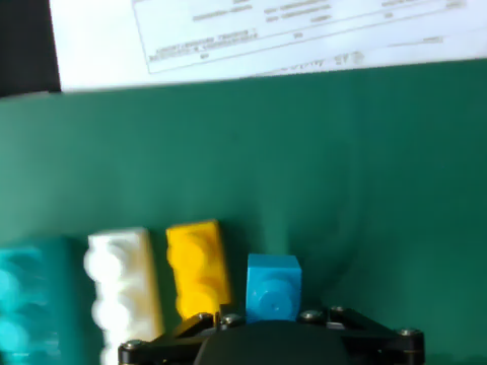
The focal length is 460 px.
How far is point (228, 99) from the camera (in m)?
0.317
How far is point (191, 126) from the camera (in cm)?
31.9
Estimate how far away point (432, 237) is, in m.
0.329
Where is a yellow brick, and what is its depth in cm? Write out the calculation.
Position in the image: (196, 269)
Edges: (174, 274), (226, 264)
Span in the image = sqrt((226 - 174)^2 + (274 - 264)^2) = 53 px
Actual span: about 3.6 cm
Depth = focal length * actual span / span in the image = 460 * 3.6 / 53 = 31.2 cm
